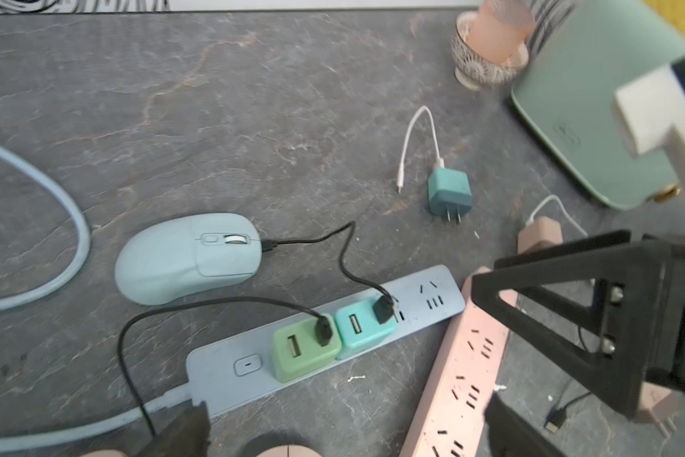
Would a person facing the camera see the teal adapter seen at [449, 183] to the right of the pale blue wireless mouse?
[A] yes
[B] no

B

Which of the teal adapter or the teal charger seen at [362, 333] could the wrist camera touch with a shorter straight move?
[A] the teal adapter
[B] the teal charger

B

Suppose the pale blue wireless mouse slid a tiny bit right within the picture. Would its on-screen distance from the teal charger grow?
[A] yes
[B] no

B

Suppose a haze effect is added that grows stronger toward the top of the picture; which of the pale blue wireless mouse or the teal charger looks hazier?
[A] the pale blue wireless mouse
[B] the teal charger

A

